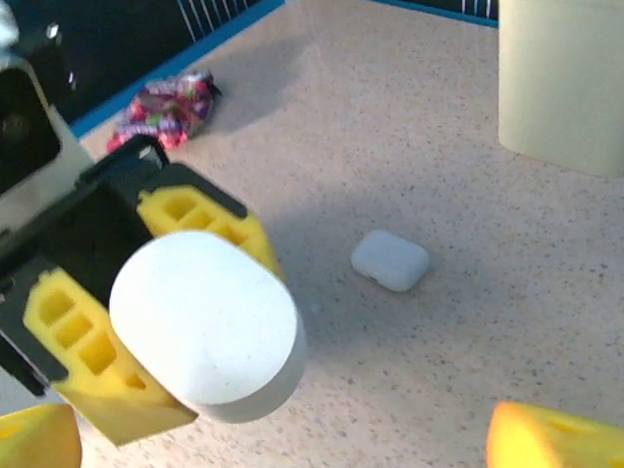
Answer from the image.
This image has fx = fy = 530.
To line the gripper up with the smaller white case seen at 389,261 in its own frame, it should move 0.089 m right and 0.131 m down.
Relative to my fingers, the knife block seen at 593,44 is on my right.
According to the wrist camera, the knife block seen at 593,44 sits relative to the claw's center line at 0.032 m up.
